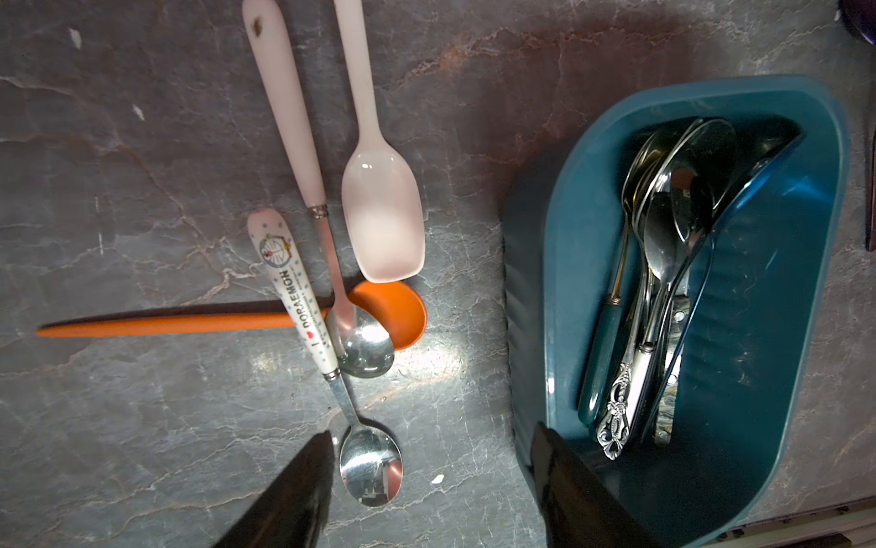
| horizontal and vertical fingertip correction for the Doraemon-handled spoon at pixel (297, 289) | left 63 mm, then up 18 mm |
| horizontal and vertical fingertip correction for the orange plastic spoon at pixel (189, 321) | left 118 mm, then up 1 mm |
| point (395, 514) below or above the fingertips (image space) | below |
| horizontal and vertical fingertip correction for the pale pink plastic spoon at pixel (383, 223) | left 25 mm, then up 39 mm |
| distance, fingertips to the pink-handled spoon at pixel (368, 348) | 79 mm |
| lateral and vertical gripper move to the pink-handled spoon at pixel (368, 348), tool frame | left 35 mm, then down 21 mm |
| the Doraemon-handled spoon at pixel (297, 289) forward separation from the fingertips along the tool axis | 59 mm |
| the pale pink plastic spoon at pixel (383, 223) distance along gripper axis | 83 mm |
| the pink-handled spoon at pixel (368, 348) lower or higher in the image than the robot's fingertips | higher |
